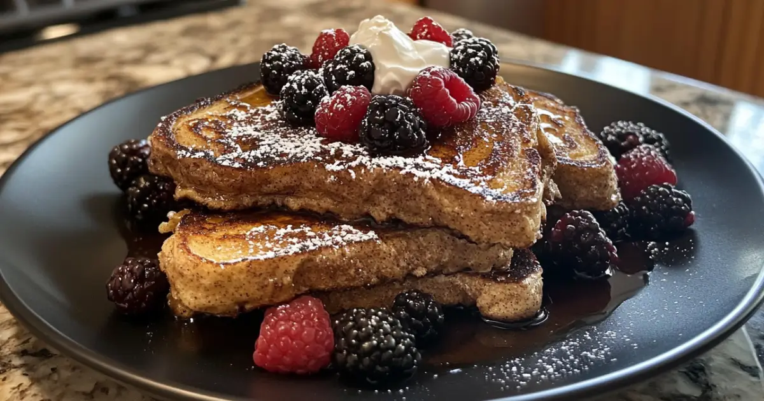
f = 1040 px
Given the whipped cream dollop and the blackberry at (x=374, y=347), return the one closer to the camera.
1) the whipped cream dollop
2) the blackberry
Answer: 2
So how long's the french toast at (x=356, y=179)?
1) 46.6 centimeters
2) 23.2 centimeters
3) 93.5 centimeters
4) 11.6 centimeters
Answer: 4
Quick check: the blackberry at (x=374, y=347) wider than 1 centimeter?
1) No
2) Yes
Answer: 2
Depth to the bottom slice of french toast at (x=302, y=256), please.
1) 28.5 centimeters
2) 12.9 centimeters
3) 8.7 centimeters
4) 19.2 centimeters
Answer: 1
